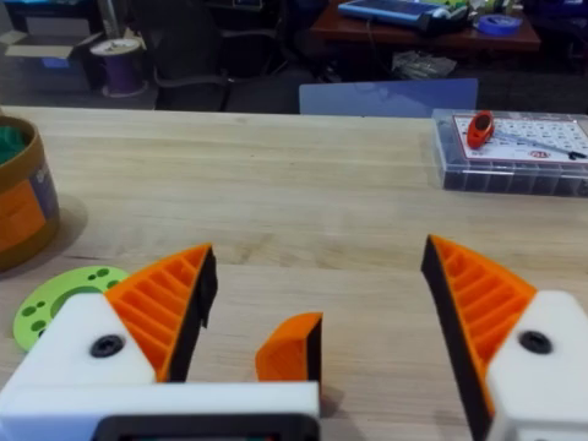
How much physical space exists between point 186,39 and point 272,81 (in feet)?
1.199

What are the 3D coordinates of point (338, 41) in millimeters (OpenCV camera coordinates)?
(139, -558, 1376)

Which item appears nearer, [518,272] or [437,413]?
[437,413]

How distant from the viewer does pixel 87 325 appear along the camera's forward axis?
12.8cm

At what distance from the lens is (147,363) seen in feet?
0.378

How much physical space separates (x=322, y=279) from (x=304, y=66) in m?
1.921

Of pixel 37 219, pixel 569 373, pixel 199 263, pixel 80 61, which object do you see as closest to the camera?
pixel 569 373

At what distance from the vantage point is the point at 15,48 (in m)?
2.798

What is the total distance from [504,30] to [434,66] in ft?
1.130

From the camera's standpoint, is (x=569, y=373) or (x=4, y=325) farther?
(x=4, y=325)

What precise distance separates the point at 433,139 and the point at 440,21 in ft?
2.815

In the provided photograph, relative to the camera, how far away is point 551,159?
468 mm

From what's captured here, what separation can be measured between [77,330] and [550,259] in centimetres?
40.7

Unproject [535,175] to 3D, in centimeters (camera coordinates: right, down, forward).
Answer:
(25.7, -4.8, 46.3)

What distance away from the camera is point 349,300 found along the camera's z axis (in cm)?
37.4

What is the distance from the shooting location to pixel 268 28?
6.535 feet

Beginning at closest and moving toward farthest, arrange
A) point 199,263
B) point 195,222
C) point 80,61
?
point 199,263 < point 195,222 < point 80,61

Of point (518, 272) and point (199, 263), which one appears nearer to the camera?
point (199, 263)

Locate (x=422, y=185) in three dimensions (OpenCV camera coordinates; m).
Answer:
(0.145, -0.040, 0.502)

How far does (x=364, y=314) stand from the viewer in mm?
362

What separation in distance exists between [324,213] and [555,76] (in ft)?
9.902

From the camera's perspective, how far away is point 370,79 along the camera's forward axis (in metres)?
1.598

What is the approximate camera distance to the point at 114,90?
286.1 cm
